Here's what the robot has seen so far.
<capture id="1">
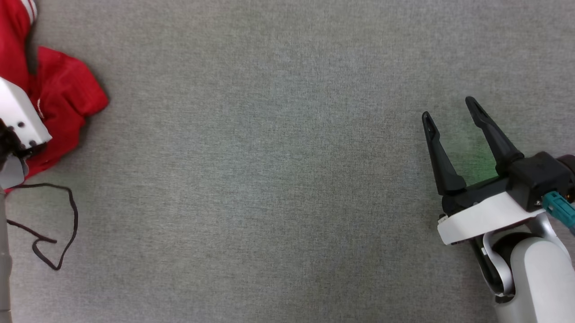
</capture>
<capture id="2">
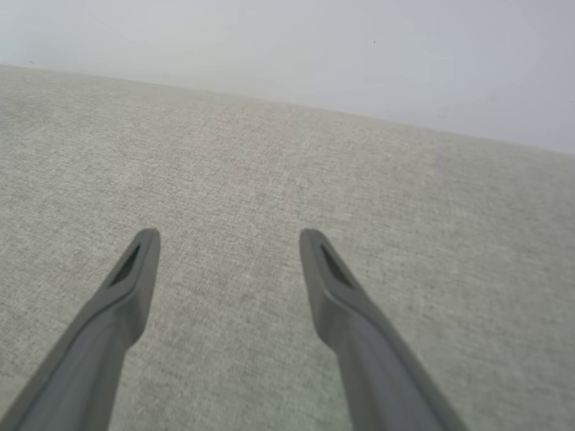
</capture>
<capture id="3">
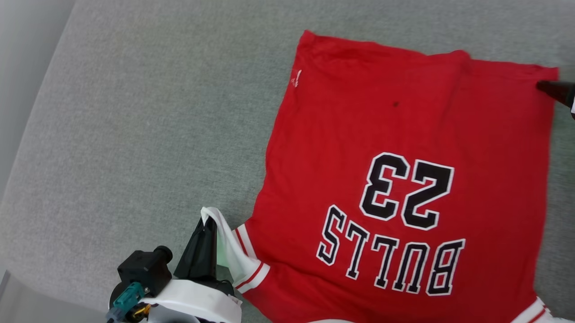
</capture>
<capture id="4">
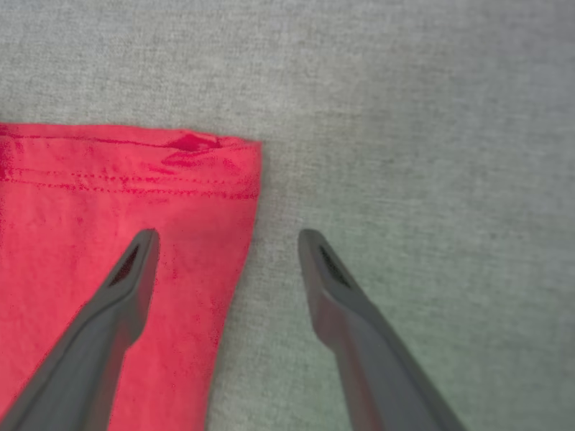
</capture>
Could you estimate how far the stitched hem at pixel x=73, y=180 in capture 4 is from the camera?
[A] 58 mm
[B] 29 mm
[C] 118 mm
C
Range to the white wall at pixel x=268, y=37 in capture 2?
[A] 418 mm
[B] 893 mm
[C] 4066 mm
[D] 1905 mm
A
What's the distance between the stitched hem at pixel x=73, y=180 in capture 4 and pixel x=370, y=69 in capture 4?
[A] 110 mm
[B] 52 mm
A
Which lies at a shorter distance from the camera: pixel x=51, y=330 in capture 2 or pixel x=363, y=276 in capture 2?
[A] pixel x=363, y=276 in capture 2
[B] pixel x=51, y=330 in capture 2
B
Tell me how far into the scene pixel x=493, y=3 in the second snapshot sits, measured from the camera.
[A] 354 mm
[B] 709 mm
A
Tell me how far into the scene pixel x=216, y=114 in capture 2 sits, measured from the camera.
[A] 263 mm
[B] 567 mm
A
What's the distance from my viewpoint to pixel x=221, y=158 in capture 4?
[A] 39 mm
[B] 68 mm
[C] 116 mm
C
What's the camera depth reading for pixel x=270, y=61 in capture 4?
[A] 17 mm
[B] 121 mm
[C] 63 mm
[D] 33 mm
B
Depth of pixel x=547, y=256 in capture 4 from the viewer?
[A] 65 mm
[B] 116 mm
B
